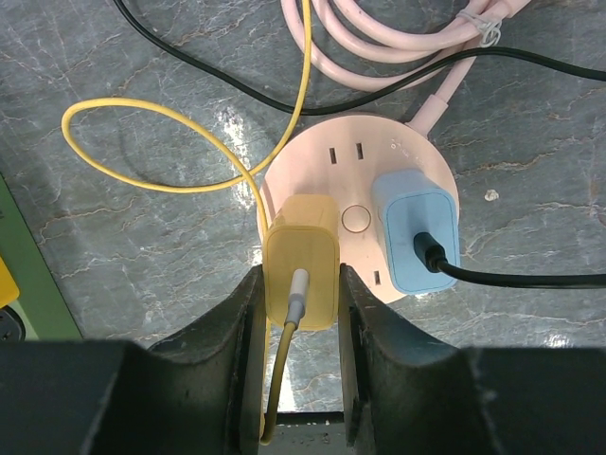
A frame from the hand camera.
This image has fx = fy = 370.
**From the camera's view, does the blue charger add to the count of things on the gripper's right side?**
yes

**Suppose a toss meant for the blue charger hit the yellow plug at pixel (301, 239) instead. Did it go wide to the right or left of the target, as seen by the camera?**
left

